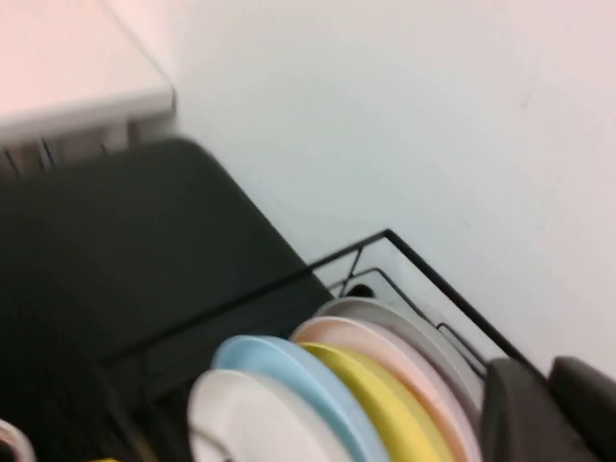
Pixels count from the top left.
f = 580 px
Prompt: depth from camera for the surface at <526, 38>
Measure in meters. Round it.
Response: 0.38 m

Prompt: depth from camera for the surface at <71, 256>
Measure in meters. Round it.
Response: 0.59 m

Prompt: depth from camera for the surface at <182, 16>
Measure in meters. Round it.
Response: 0.70 m

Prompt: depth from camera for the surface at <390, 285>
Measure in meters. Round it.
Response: 0.58 m

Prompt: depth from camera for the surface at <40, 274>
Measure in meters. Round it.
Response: 0.57 m

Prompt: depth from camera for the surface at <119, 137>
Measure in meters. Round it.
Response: 0.78 m

